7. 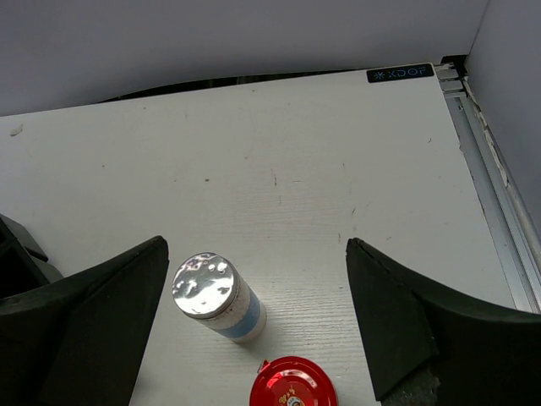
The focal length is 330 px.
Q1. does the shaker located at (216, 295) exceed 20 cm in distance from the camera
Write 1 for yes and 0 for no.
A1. 1

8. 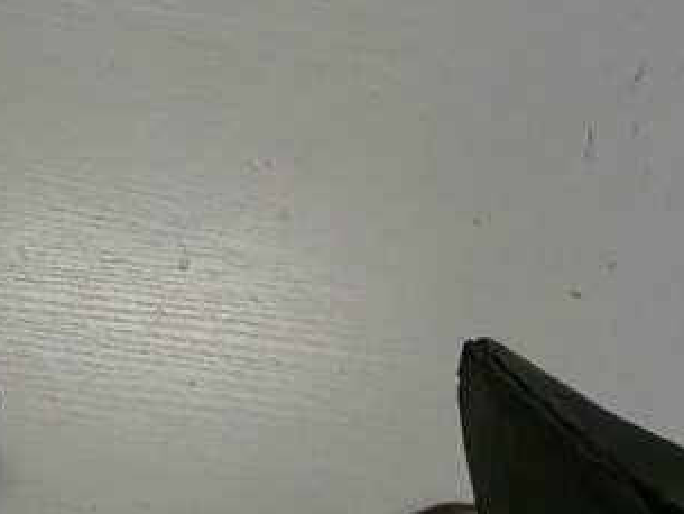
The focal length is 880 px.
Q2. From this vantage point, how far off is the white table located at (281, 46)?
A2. Looks like 38.5 cm.

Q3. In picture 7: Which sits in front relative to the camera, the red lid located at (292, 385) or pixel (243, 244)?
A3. Should be the red lid located at (292, 385).

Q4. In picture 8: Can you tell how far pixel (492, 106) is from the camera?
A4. Roughly 39.7 cm from the viewpoint.

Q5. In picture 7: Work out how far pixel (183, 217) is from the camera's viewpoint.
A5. The depth is 50.4 cm.

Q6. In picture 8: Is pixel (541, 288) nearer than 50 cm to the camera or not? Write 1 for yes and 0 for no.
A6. 1

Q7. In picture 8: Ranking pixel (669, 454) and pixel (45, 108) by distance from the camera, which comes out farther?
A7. Pixel (45, 108).

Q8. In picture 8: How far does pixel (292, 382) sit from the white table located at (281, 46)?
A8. About 14.7 cm.

